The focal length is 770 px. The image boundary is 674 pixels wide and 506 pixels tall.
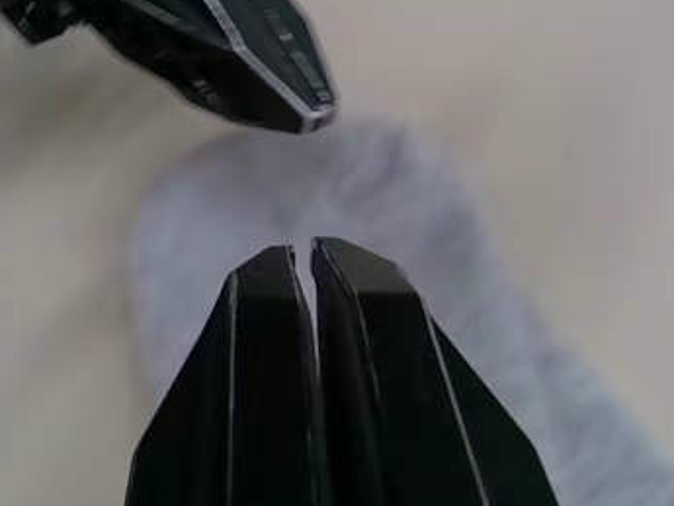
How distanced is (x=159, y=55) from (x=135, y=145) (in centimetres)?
6.7

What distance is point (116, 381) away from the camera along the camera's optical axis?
15.4 centimetres

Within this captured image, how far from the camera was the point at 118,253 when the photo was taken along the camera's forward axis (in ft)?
0.575

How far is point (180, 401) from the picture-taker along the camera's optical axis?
69mm

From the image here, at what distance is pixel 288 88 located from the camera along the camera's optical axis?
0.131m

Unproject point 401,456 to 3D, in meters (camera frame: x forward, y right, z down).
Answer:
(0.063, 0.005, 0.016)

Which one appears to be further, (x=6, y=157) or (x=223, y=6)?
(x=6, y=157)

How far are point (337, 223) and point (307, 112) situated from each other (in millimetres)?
32

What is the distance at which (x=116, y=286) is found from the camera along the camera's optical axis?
6.63 inches

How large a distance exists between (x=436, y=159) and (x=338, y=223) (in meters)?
0.033

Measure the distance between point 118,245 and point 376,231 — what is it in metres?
0.062

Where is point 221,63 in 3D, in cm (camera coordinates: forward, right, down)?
(13.3, -2.0, -3.3)

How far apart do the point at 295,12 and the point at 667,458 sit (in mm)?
98

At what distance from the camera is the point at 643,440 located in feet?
0.442

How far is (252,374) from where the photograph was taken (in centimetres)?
6.9

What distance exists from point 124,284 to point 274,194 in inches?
1.52

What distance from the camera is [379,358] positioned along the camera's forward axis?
0.071 m

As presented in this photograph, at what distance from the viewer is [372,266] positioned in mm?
88

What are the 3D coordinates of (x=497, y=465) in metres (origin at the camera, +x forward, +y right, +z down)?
(0.065, 0.013, 0.017)
